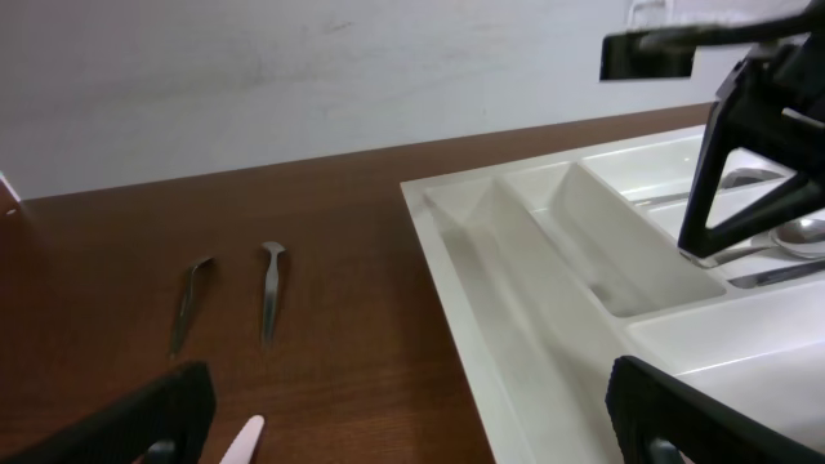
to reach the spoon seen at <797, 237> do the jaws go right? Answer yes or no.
Yes.
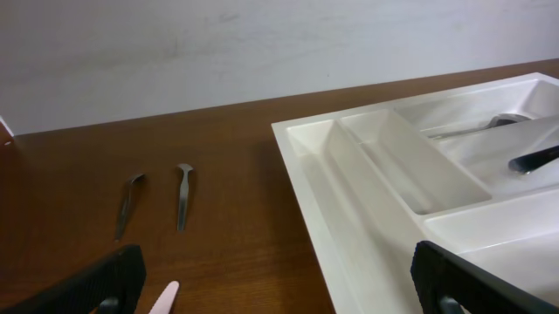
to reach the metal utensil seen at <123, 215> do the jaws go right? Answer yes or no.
No.
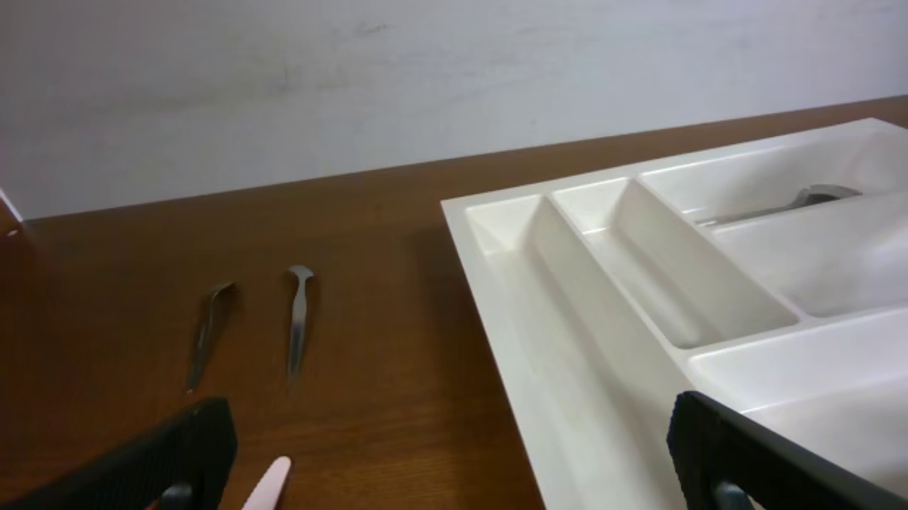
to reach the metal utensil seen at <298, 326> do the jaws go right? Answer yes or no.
No.
